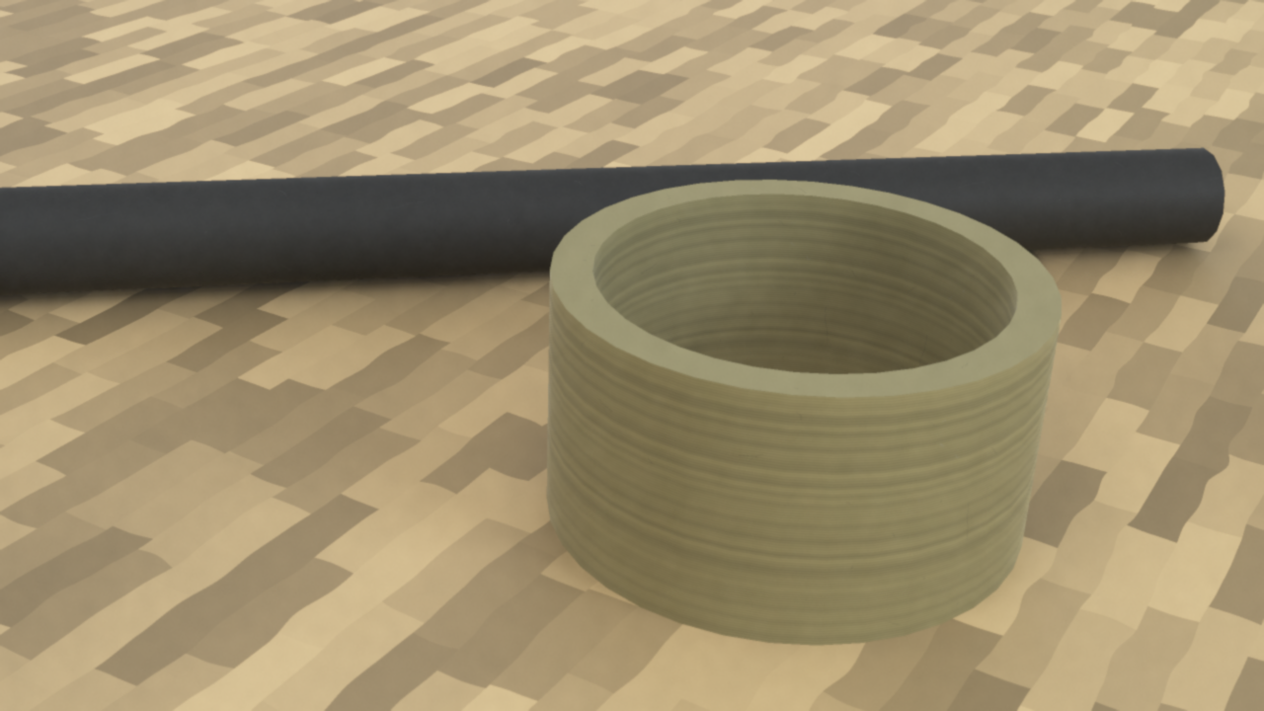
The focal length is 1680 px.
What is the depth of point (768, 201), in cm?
33.6
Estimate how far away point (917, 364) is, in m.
0.339
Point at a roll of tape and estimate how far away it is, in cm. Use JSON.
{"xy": [789, 454], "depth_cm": 26.6}
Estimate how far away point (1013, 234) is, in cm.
41.9
